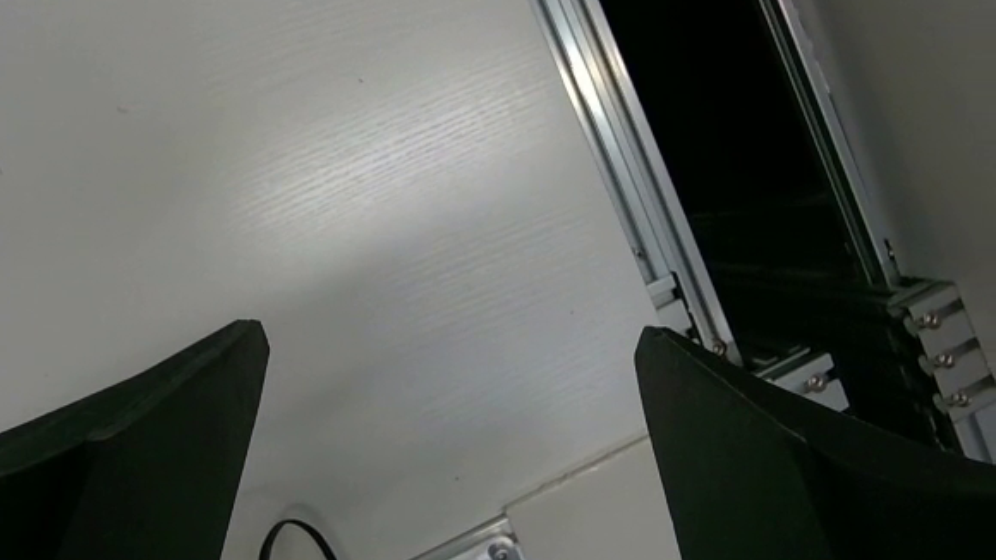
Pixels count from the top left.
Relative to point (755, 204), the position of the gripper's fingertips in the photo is lower.
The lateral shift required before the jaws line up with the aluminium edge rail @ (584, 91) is 3 inches to the right.
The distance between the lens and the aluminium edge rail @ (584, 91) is 17 inches.
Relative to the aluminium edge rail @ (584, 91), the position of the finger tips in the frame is lower.
